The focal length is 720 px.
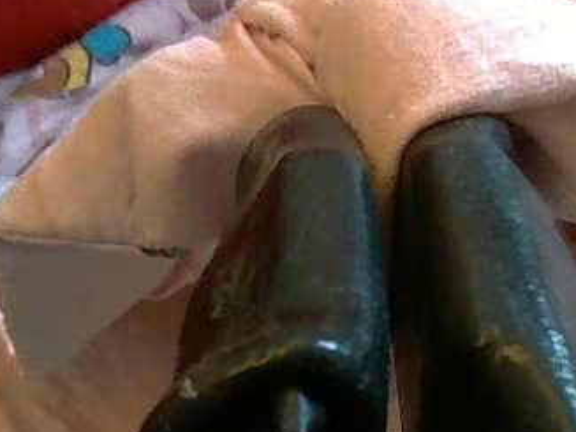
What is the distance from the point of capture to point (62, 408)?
1.045 feet

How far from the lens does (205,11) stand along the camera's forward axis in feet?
1.88

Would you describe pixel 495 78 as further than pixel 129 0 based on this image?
No

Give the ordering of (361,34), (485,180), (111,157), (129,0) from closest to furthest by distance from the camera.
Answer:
(485,180) → (361,34) → (111,157) → (129,0)

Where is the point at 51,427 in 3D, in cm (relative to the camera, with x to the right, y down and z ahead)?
(-10.2, 9.2, 31.6)

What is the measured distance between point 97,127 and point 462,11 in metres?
0.06

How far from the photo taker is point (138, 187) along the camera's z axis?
11.1 cm

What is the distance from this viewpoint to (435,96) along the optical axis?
78 mm

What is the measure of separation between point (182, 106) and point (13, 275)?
0.189ft

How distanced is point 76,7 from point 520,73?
0.46 meters

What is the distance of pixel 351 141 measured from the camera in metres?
0.08

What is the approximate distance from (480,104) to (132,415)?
10.95 inches

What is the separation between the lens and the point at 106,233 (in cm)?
12.1

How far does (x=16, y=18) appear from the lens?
0.46m

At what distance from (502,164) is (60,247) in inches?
3.48

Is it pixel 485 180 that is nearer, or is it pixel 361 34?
pixel 485 180

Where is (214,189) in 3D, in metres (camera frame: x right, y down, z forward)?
(-0.011, -0.004, 0.108)

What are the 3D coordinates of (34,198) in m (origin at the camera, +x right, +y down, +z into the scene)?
(-0.045, -0.003, 0.128)

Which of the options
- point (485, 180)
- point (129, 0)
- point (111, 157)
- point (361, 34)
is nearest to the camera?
point (485, 180)

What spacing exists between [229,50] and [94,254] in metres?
0.05

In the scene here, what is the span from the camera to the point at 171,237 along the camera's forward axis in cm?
11.5

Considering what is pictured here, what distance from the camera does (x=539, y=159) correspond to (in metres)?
0.09

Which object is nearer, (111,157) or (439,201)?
(439,201)
